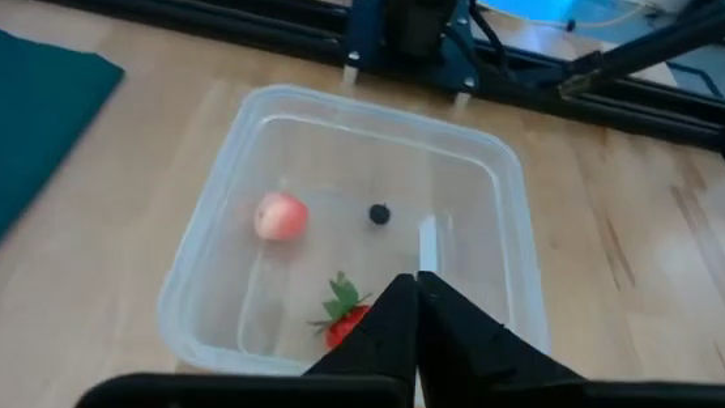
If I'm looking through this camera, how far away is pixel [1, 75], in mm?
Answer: Around 296 millimeters.
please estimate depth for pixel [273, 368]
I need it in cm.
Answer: Around 15.9 centimeters.
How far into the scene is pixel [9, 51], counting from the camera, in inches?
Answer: Around 12.2 inches.
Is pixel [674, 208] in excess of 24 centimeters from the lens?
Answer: Yes.
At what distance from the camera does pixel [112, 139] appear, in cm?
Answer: Around 29.5 centimeters.
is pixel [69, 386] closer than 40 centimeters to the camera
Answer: Yes.
